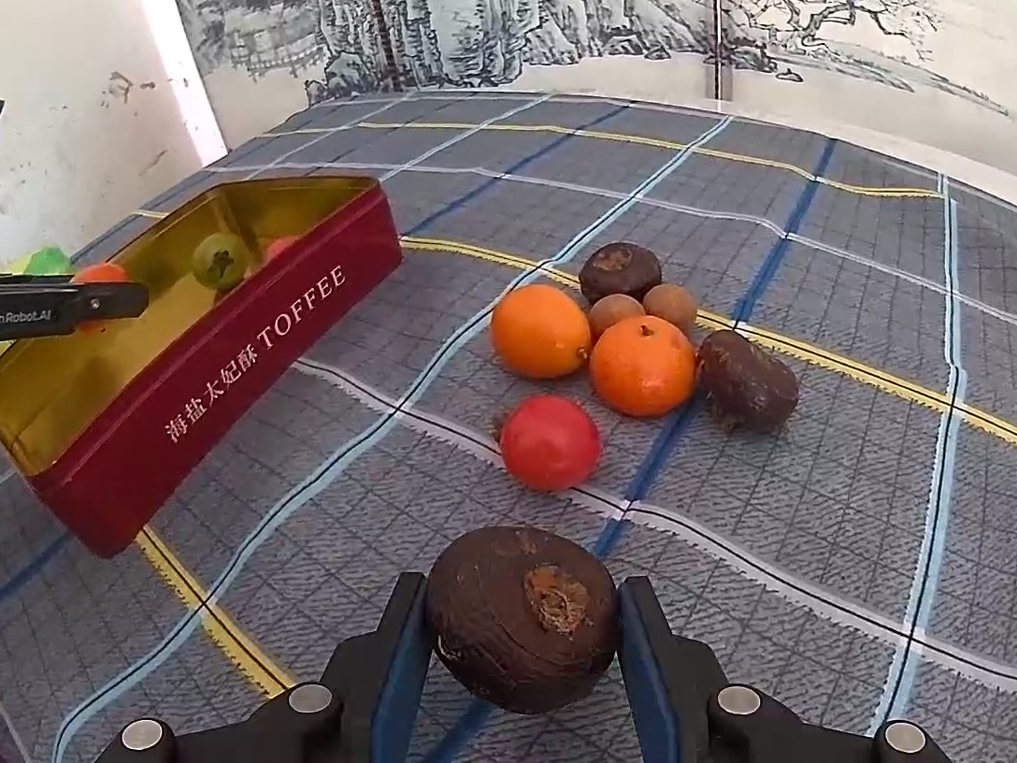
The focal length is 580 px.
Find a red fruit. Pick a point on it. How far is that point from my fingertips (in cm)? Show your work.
Where the fingertips would meet: pixel (525, 598), depth ≈ 12.9 cm
Red fruit: pixel (552, 444), depth ≈ 17.8 cm
Forward = object depth - fingertip depth = 17.8 - 12.9 = 4.9 cm
Right of the fingertips ≈ 0.9 cm
Down from the fingertips ≈ -3.5 cm
Total distance = sqrt(forward^2 + right^2 + down^2) = sqrt(4.9^2 + 0.9^2 + (-3.5)^2) = 6.1 cm
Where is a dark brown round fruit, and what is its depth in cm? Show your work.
Location: (521, 609)
Opposite edges: (426, 619), (617, 619)
Span in pixels = 617 - 426 = 191 px
Physical span ≈ 3.7 cm
Depth = focal length * physical span / span in pixels = 580 * 3.7 / 191 = 11.2 cm
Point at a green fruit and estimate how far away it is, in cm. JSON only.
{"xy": [220, 263], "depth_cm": 30.7}
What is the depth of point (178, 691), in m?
0.15
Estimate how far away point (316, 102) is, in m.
0.85
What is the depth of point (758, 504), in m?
0.18
